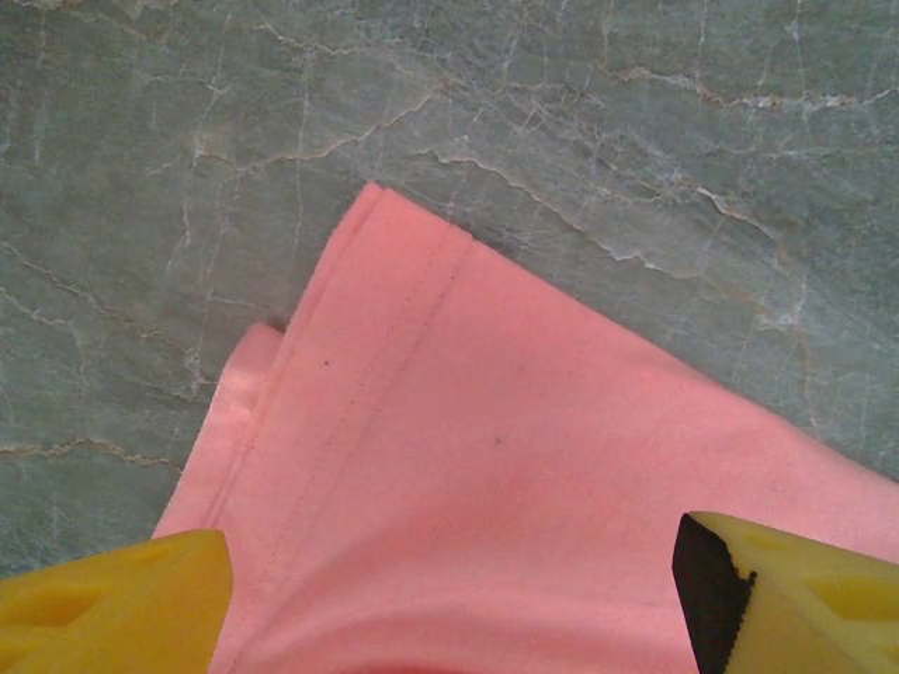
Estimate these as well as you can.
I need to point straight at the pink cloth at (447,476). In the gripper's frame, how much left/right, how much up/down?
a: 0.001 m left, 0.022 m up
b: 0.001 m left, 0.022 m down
b
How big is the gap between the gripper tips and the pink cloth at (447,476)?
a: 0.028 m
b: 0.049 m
b
